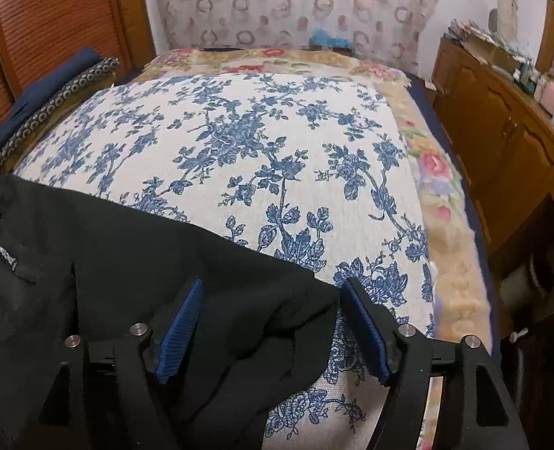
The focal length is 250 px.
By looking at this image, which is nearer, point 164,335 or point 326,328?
point 164,335

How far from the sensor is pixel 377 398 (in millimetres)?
89

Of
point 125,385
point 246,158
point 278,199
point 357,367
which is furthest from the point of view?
point 246,158

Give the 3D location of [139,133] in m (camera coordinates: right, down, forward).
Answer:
(-0.145, -0.096, 0.216)

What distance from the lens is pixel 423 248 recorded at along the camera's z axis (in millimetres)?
135

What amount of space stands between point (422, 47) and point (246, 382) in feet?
7.288

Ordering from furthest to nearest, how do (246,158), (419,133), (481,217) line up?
(481,217), (419,133), (246,158)

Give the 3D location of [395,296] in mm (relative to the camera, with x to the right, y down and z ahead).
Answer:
(66, 40, 120)

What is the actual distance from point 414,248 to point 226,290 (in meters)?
0.113

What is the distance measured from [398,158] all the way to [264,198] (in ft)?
0.394

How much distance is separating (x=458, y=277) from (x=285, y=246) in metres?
0.453

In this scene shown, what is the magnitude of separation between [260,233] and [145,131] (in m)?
0.177

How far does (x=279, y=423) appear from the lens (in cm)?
8.5

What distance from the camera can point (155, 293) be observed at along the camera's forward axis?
0.107m

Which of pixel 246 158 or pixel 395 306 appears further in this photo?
pixel 246 158

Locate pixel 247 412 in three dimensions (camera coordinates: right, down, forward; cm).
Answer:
(-1.2, 7.9, 8.0)

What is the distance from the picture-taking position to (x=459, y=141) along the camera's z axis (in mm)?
1176

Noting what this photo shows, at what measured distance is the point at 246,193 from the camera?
0.163m

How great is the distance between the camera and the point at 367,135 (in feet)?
0.664

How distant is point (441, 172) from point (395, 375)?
0.689 m

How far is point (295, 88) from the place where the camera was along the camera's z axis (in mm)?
257

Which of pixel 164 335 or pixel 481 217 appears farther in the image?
pixel 481 217

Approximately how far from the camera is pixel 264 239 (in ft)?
0.470
